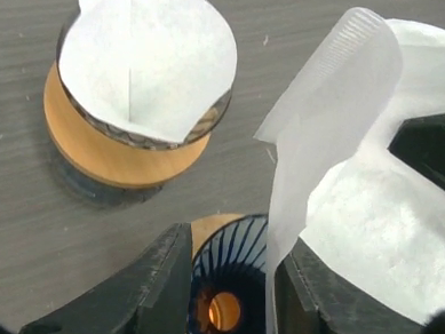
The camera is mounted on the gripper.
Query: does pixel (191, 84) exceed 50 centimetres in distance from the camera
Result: no
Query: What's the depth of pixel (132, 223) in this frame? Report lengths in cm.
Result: I'd estimate 43.7 centimetres.
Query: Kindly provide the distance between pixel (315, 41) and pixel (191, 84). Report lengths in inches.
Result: roughly 12.9 inches
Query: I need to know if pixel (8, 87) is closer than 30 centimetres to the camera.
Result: no
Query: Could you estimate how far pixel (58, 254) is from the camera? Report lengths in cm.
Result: 40.8 centimetres, roughly.
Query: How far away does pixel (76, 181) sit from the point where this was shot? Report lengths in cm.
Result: The camera is 41.4 centimetres from pixel (76, 181).
